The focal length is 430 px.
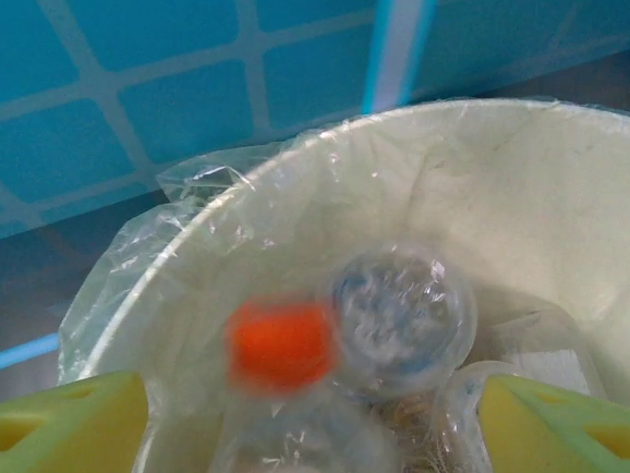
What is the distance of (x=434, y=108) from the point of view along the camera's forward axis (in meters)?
0.148

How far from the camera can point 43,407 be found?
0.073m

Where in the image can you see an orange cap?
[281,343]

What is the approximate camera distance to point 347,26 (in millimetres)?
112

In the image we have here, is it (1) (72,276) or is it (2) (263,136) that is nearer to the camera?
(2) (263,136)

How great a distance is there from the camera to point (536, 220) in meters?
0.197

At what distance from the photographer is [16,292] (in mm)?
155

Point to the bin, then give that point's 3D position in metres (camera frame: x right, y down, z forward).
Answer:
(546,196), at (0.100, -0.017, 0.185)

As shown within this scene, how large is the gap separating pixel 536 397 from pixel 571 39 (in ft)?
0.441

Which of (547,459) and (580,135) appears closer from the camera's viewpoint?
(547,459)

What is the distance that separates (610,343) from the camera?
22.1cm

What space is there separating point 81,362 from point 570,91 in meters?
0.210

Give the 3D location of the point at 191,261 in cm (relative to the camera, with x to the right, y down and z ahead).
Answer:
(-3.7, 0.7, 12.7)

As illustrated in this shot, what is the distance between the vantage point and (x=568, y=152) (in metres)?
0.165

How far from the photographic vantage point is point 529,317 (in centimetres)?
23.9

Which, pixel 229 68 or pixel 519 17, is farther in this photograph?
pixel 519 17

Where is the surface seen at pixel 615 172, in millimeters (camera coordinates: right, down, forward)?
(117, -25, 166)

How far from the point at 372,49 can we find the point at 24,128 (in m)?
0.093
